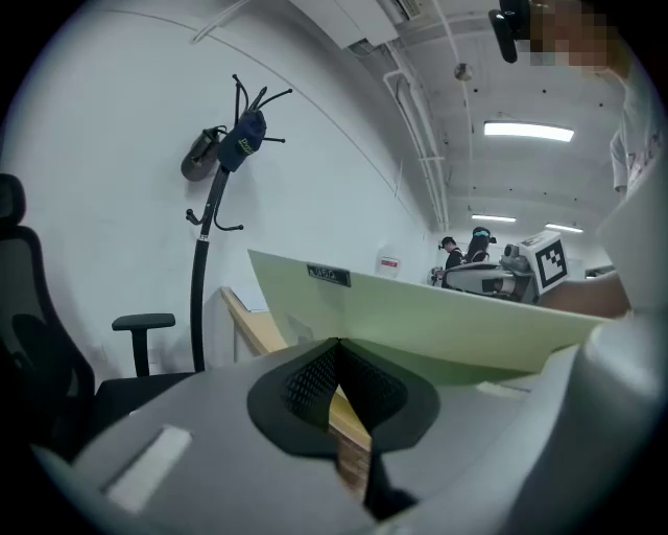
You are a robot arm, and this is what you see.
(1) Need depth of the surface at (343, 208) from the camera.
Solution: 1303 mm
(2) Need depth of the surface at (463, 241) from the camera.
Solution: 4117 mm
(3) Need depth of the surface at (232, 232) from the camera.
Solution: 695 mm
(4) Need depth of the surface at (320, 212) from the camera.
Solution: 1119 mm
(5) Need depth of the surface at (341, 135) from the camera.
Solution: 1135 mm
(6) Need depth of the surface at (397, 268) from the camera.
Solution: 1810 mm
